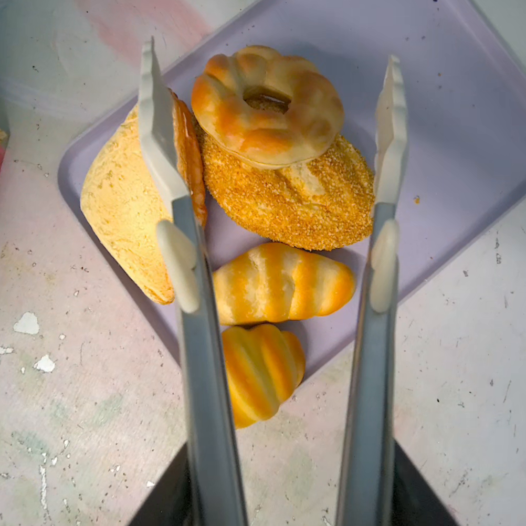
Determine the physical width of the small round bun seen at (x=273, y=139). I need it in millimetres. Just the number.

100

